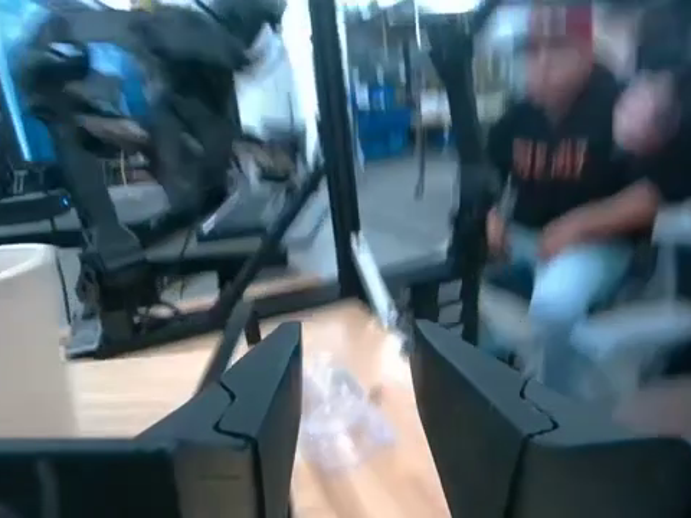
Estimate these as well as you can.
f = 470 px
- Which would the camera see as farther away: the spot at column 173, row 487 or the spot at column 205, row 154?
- the spot at column 205, row 154
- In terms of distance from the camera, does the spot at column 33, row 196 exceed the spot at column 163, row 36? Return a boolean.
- true
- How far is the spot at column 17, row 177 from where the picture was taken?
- 1007 mm
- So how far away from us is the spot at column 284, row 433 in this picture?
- 77 mm
